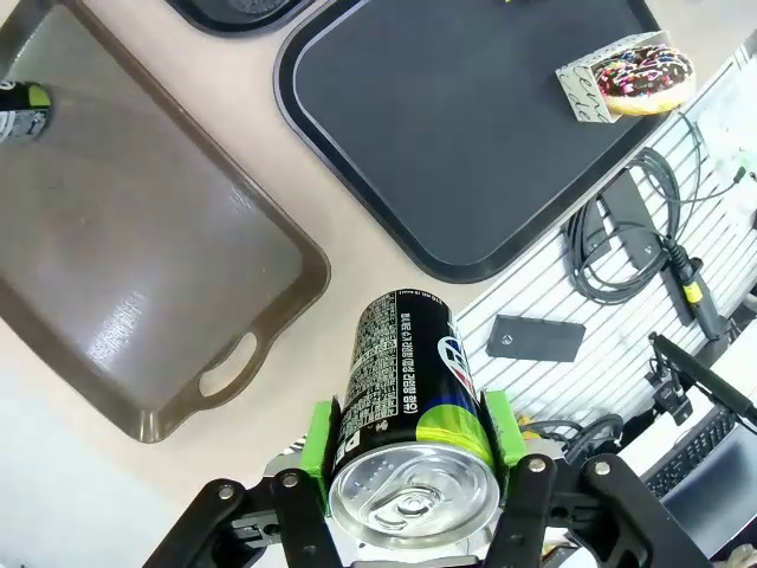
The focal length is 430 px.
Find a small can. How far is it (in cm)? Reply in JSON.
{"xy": [414, 488], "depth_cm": 11.5}
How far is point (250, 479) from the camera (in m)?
0.455
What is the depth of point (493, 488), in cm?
11.2
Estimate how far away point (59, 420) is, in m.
0.388
